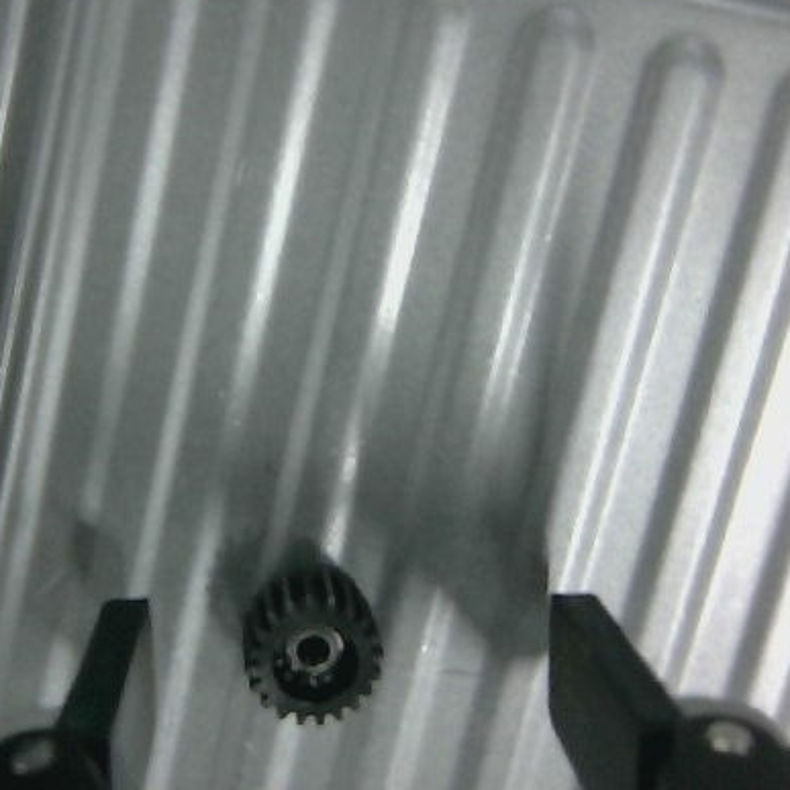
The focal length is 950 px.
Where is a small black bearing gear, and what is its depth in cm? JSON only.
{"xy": [311, 646], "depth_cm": 15.2}
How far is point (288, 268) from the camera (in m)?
0.15
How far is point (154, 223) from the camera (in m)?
0.15
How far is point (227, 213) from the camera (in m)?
0.15
